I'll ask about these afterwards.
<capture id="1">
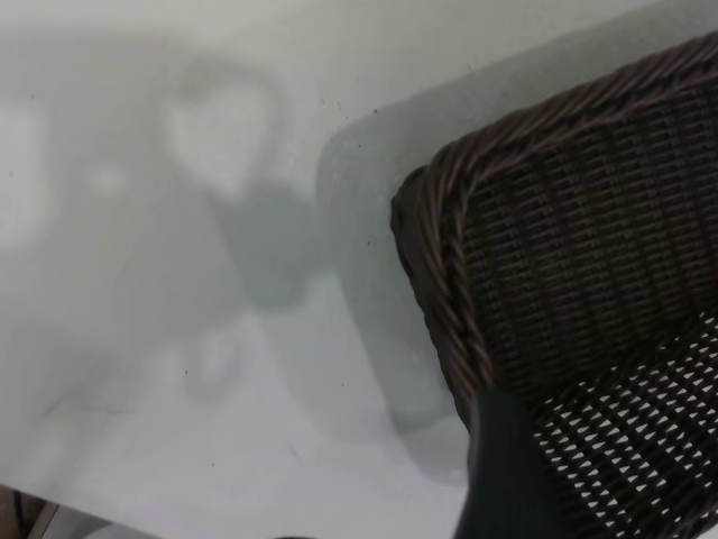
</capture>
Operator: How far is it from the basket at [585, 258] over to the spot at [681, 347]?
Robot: ~0.075 metres.
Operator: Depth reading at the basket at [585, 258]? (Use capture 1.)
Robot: ~0.365 metres.
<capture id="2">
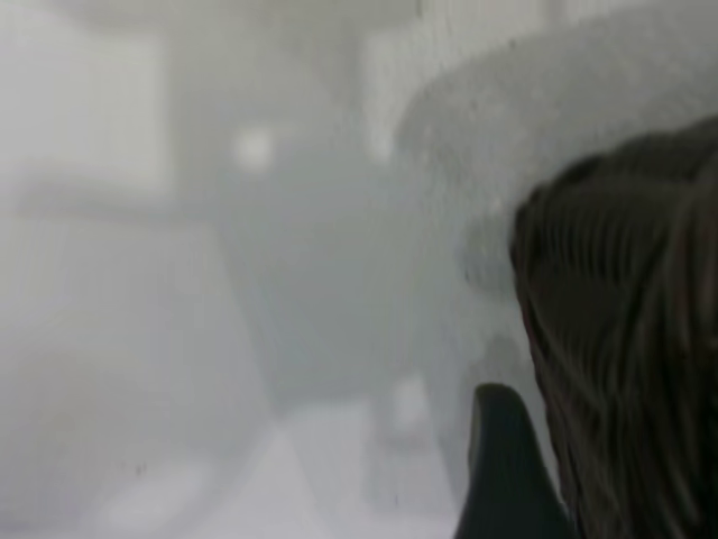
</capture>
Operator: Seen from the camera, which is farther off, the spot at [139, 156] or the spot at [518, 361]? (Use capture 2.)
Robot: The spot at [518, 361].
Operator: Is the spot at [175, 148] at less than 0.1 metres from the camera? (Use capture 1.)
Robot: No.
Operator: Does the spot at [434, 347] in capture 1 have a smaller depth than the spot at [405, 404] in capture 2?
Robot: No.
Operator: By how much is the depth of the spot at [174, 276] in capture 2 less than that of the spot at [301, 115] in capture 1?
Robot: 0.136 metres.
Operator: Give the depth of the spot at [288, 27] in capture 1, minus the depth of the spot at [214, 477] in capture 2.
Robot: 0.112 metres.
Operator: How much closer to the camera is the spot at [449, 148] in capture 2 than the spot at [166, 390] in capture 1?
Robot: 0.125 metres.
